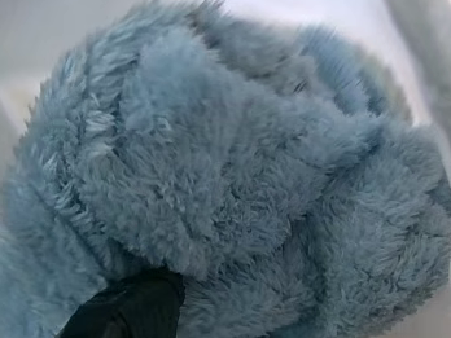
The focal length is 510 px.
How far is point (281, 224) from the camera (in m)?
0.10
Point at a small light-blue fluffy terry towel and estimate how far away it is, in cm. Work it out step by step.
Pixel: (248, 157)
Edge pixels: (19, 145), (419, 304)
Apparent span = sqrt((419 - 19)^2 + (304 - 145)^2) = 430 px
Actual span ≈ 8.0 cm
Distance = focal length * actual span / apparent span = 510 * 8.0 / 430 = 9.5 cm
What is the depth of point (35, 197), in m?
0.09
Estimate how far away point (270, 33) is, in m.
0.10
